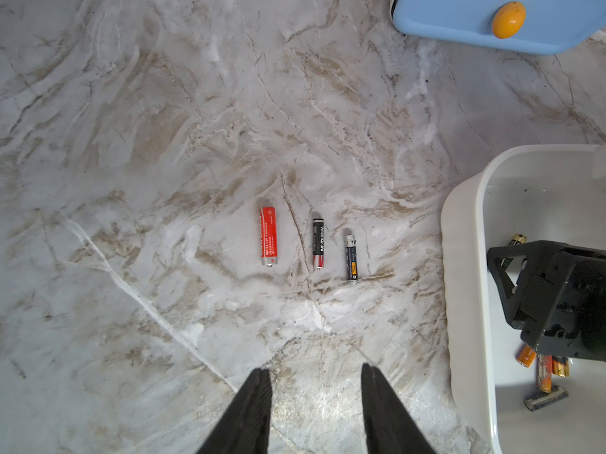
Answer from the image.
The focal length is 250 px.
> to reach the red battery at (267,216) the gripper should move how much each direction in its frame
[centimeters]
4.3 left, 0.2 up, 14.3 forward
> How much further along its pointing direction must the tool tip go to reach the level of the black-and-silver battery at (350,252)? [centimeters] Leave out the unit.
13.9
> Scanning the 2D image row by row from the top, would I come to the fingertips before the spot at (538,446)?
Yes
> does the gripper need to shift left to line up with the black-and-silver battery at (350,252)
No
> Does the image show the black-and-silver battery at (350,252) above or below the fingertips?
Above
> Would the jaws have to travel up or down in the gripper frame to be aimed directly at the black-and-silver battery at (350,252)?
down
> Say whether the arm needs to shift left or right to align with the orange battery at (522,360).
right
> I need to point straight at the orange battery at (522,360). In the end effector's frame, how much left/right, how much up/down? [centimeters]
20.3 right, 12.7 down
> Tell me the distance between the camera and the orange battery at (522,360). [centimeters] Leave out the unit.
25.1
